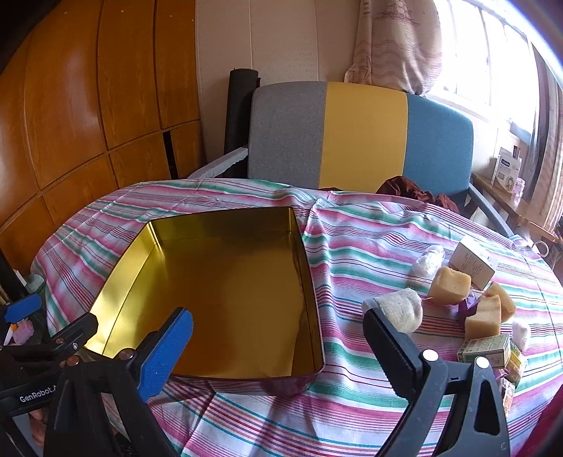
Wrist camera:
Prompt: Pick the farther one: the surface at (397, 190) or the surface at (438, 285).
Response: The surface at (397, 190)

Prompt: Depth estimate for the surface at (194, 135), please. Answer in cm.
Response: 123.4 centimeters

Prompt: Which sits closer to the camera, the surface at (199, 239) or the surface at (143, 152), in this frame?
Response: The surface at (199, 239)

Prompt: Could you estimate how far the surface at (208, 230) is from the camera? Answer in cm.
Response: 38.1 centimeters

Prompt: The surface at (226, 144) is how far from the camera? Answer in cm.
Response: 111.5 centimeters

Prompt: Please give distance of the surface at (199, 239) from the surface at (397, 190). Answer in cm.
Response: 60.1 centimeters

